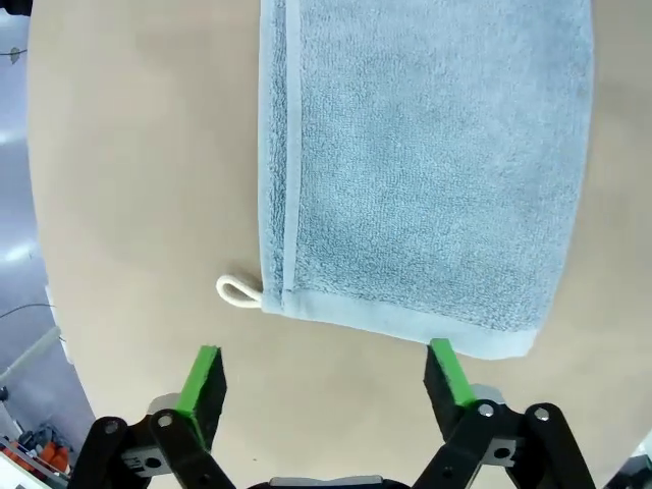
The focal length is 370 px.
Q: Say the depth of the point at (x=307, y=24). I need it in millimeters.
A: 163 millimeters.
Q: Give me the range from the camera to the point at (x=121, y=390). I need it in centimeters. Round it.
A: 30 centimeters.
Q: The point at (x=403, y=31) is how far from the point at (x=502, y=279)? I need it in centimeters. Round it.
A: 15 centimeters.
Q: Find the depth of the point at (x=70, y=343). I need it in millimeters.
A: 292 millimeters.
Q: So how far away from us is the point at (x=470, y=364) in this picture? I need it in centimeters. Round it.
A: 23 centimeters.
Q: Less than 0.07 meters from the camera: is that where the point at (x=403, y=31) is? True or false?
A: False.
